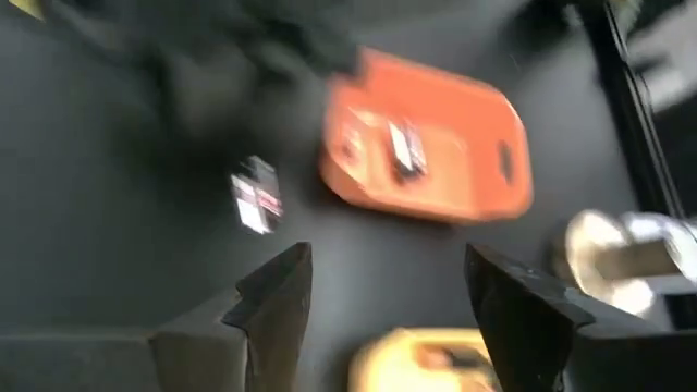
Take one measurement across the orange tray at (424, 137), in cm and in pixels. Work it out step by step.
Actual size: about 16.1 cm
Edge pixels: (324, 119), (528, 161)
Size in pixels = sqrt((528 - 324)^2 + (161 - 119)^2) = 208 px
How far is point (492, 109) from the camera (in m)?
0.294
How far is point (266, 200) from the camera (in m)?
0.249
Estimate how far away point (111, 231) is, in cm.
21.0
